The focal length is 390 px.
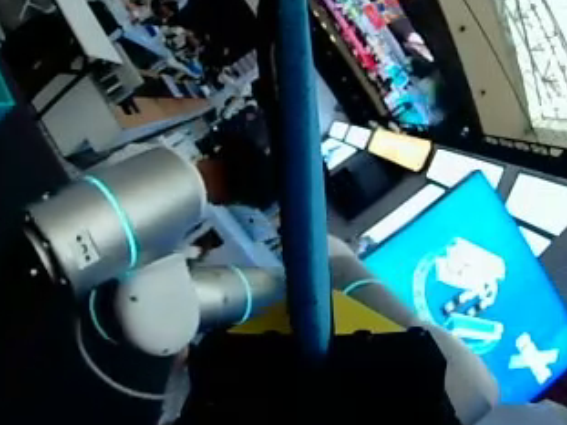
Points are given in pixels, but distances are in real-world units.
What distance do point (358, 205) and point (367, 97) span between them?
1.949 metres

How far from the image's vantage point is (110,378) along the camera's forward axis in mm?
646

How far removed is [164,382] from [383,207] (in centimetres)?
469.9

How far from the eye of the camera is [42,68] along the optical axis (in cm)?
218.2

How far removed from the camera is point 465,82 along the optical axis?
214.72 inches

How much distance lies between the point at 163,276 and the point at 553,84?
591.4 centimetres

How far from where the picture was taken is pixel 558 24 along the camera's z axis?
376.4 cm

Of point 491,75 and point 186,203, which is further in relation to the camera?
point 491,75

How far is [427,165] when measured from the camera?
5204 mm

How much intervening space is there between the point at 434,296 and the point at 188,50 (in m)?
5.152

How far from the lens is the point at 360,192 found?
5.574 meters

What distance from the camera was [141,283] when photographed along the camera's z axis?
0.346 m

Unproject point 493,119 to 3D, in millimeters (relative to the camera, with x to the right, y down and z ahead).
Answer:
(3439, -1436, 5531)

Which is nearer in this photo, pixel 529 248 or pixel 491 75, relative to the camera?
pixel 529 248

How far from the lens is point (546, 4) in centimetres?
373.5

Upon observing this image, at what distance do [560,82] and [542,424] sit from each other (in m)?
5.571

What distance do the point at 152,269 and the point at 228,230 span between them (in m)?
1.844

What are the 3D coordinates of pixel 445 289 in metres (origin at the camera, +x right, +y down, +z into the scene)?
(0.598, 0.307, 1.348)

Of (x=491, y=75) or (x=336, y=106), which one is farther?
(x=336, y=106)

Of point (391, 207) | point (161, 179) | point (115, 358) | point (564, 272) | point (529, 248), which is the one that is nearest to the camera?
point (161, 179)

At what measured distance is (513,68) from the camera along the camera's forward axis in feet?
16.283

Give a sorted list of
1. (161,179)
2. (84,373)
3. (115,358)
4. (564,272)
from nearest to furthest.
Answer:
(161,179) → (84,373) → (115,358) → (564,272)

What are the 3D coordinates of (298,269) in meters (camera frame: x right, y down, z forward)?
(0.003, 0.012, 0.080)
